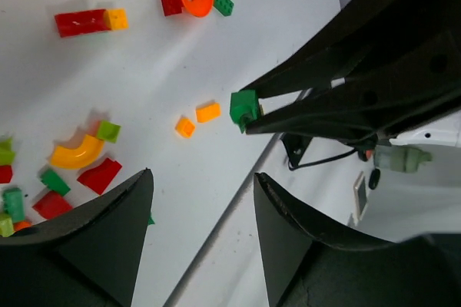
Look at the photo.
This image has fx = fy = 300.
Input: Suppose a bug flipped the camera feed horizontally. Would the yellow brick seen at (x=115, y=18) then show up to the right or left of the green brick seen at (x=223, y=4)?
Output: right
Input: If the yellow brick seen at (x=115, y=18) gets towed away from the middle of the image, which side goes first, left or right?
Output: left
